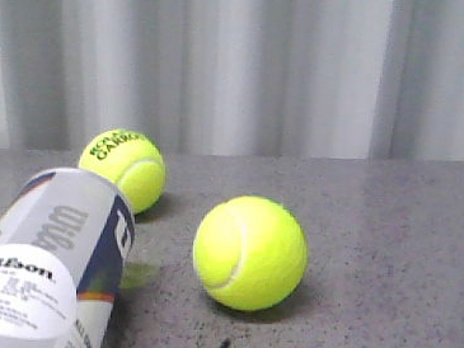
**Does the tennis ball at pixel 249,240 measure less than 3 inches from side to side? (Y/N)**
Y

**What depth does the camera see the tennis ball at pixel 249,240 at? Tell me briefly.**
The estimated depth of the tennis ball at pixel 249,240 from the camera is 13.7 inches.

